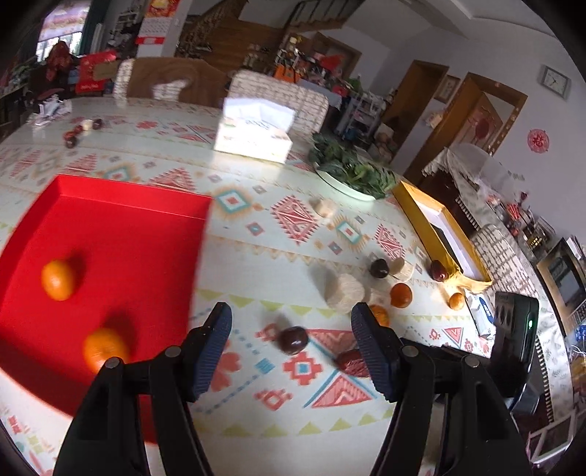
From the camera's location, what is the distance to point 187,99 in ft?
2.141

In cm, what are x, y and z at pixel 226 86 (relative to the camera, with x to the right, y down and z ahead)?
(-25.5, -62.4, 68.7)

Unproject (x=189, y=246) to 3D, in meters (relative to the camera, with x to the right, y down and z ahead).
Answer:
(-0.107, -0.001, 0.219)

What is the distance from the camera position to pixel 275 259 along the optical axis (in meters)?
0.256

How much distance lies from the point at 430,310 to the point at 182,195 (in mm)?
385

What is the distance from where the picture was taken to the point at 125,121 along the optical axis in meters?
0.349

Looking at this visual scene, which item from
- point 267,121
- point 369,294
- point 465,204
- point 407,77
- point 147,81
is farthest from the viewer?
point 407,77

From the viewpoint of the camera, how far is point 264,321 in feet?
0.657

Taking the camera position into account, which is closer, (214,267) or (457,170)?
(214,267)

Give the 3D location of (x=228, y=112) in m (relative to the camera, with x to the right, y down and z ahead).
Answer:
(-0.115, -0.244, 0.344)

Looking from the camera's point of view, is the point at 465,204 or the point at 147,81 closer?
the point at 147,81

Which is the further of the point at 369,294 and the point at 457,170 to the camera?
the point at 457,170

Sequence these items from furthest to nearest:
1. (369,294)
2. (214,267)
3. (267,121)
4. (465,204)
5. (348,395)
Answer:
(465,204), (267,121), (369,294), (214,267), (348,395)

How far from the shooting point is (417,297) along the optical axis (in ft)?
1.019

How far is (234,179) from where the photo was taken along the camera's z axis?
0.333m

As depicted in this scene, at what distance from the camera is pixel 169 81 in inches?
23.10

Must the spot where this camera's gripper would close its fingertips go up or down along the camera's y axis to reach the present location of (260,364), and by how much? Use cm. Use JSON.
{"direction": "down", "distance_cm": 6.5}

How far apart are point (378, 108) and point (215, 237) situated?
4.087m

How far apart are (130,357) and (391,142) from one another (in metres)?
3.774

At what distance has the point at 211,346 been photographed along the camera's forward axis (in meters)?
0.077

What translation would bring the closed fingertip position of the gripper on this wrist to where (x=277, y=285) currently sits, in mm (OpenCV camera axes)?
(-15, 6, 103)

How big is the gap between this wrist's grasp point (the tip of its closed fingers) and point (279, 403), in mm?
97

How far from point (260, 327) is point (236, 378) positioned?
0.176ft

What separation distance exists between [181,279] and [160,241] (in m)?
0.052

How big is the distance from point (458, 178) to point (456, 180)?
1.07 inches

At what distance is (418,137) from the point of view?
7.994 feet

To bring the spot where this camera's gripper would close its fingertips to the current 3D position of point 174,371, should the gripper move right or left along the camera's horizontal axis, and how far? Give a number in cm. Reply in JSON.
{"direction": "left", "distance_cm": 3.9}
